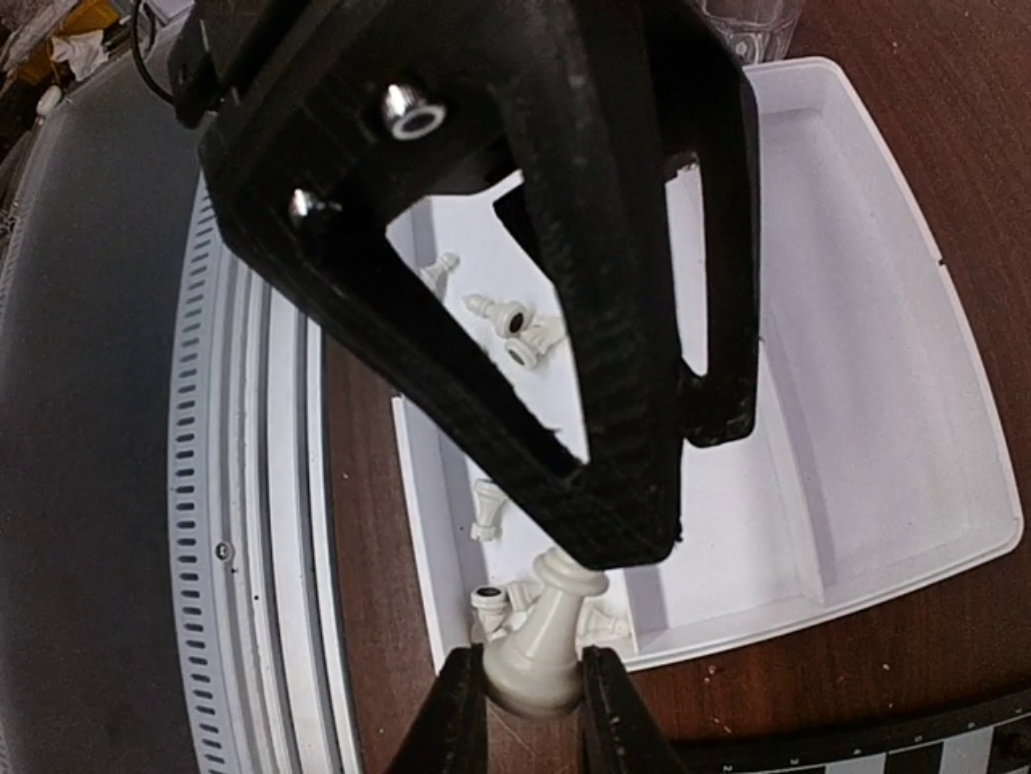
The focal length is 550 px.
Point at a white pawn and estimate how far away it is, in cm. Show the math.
Position in the image: (509, 318)
Edges: (478, 293), (523, 330)
Span in the image = sqrt((523 - 478)^2 + (330 - 293)^2) = 58 px
Real span: about 3.1 cm
Distance = focal length * real span / span in the image = 550 * 3.1 / 58 = 29.4 cm
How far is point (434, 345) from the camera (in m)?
0.07
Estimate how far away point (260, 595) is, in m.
0.27
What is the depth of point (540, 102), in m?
0.05
